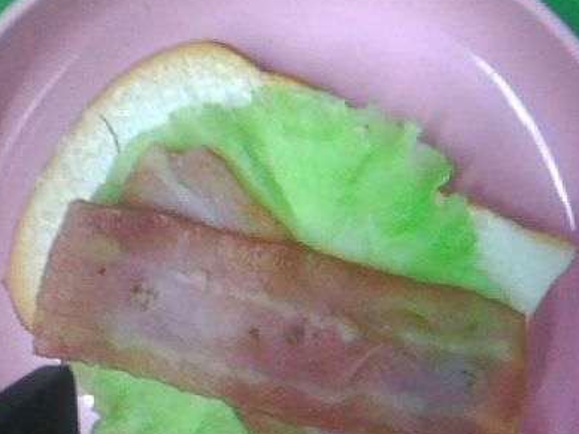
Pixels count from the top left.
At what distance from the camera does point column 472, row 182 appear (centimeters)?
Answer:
21.3 centimeters
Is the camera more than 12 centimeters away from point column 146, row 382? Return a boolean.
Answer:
True
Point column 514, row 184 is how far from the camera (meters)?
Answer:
0.210 meters
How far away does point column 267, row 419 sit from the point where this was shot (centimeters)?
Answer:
19.7 centimeters
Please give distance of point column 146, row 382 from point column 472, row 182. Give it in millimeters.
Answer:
107 millimeters
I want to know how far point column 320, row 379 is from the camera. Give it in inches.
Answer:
7.5 inches
